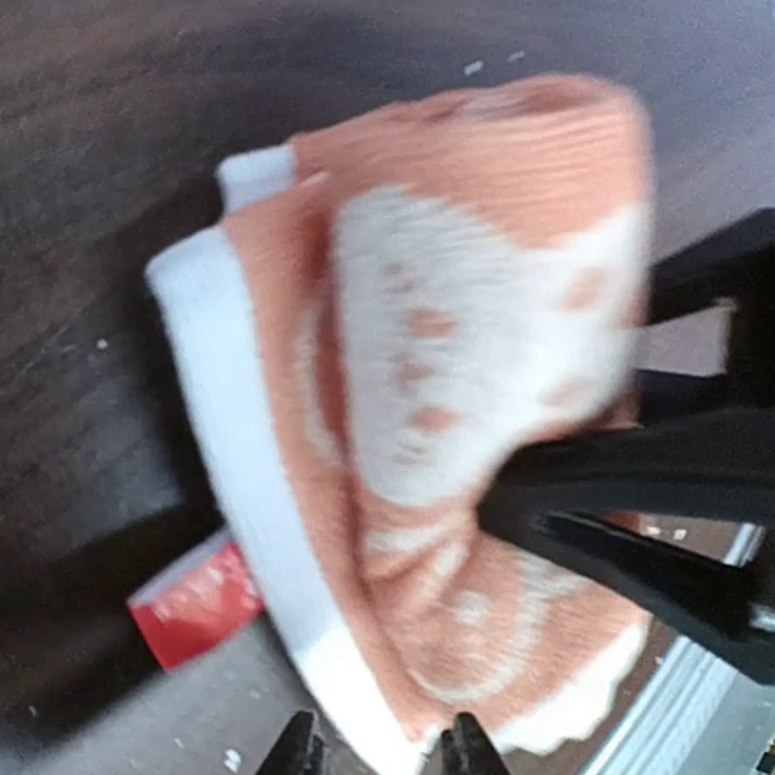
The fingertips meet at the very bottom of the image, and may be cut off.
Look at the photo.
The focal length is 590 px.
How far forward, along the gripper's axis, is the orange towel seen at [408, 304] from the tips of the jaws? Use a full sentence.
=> The axial distance from the jaws to the orange towel seen at [408, 304] is 16 millimetres.
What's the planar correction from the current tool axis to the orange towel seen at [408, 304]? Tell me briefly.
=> It's 3 millimetres right and 70 millimetres up.
